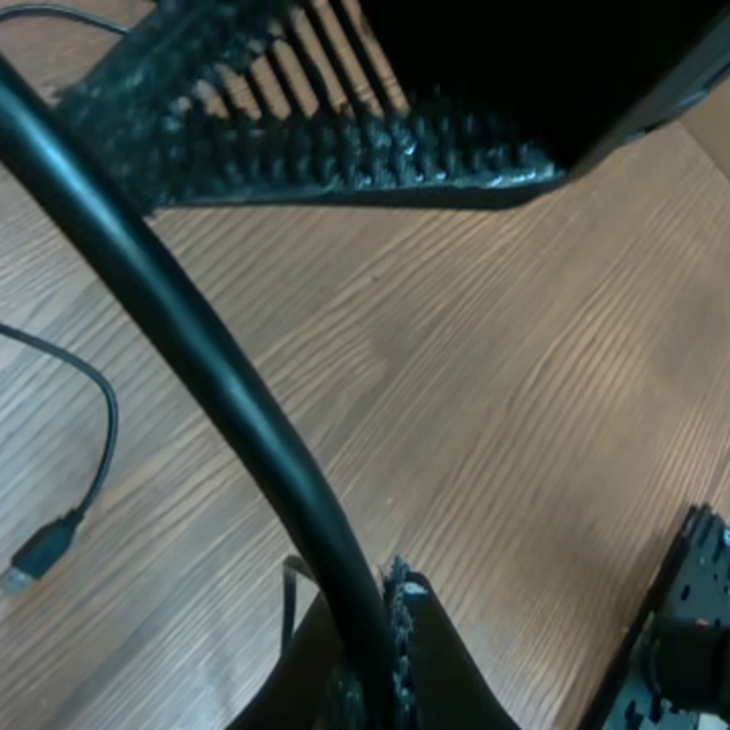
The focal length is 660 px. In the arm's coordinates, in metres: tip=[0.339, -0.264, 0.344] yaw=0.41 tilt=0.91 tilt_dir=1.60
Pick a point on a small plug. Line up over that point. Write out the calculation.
Small plug: pixel (49, 544)
Where the gripper would land: (131, 608)
Offset right in the picture ≈ -0.050 m
Offset up in the picture ≈ 0.035 m
Picture right, in the arm's axes = (cos(yaw), sin(yaw)) = (cos(0.41), sin(0.41)) = (0.917, 0.399)
Picture up, in the arm's axes = (-sin(yaw), cos(yaw)) = (-0.399, 0.917)
Move = offset right × picture right + offset up × picture up = -0.050 × (0.917, 0.399) + 0.035 × (-0.399, 0.917) = (-0.060, 0.012) m
Target = tip + move = (0.339, -0.264) + (-0.060, 0.012) = (0.279, -0.252) m
Distance to move = √((-0.060)² + 0.012²) = 0.061 m
Lined up before moving (within 0.02 m)? 0.061 ≥ 0.02, so no
